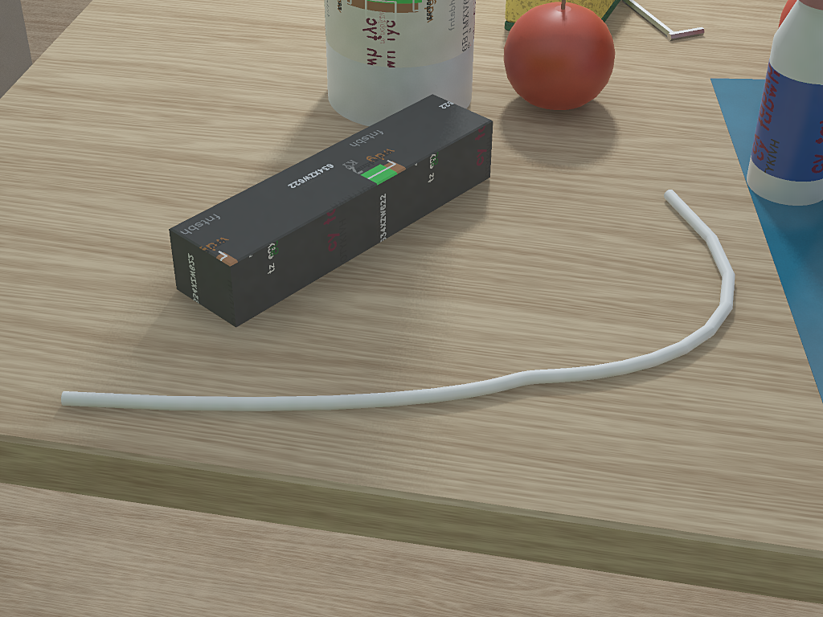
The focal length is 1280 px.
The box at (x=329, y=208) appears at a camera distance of 615 mm.
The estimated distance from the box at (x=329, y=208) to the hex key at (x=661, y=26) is 344 mm.
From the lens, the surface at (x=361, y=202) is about 630 mm away.
